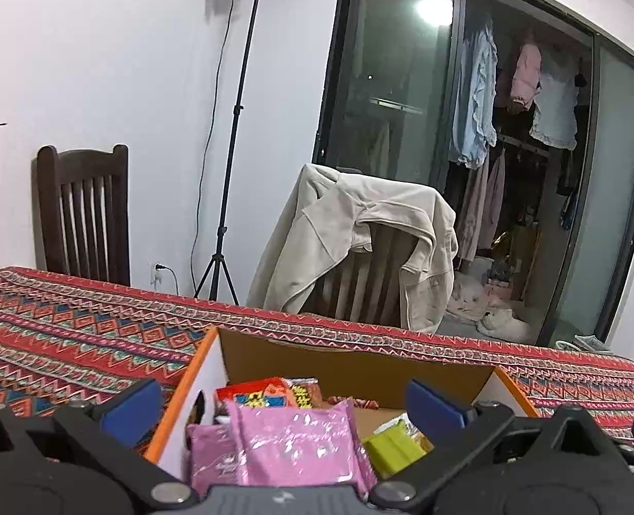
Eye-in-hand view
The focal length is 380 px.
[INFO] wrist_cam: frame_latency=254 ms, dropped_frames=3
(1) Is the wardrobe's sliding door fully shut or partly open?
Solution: The wardrobe's sliding door is partly open.
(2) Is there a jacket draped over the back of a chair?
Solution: Yes, a light-coloured jacket is draped over a chair back.
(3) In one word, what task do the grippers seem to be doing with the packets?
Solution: Sorting
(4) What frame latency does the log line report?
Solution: 254 ms
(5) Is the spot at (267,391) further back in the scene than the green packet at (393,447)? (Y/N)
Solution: Y
